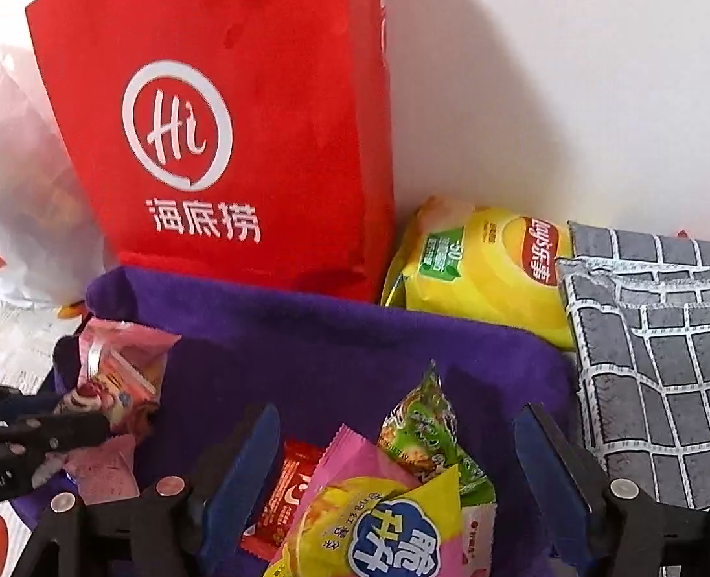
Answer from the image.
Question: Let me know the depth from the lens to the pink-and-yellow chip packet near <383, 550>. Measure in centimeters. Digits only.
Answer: 11

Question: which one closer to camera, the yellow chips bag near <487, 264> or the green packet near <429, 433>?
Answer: green packet

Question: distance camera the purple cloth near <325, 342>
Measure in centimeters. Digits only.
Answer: 27

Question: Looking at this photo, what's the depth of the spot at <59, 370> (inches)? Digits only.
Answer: 9

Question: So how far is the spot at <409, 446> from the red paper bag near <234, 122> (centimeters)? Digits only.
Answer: 18

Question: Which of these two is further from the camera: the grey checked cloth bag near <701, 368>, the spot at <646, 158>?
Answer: spot at <646, 158>

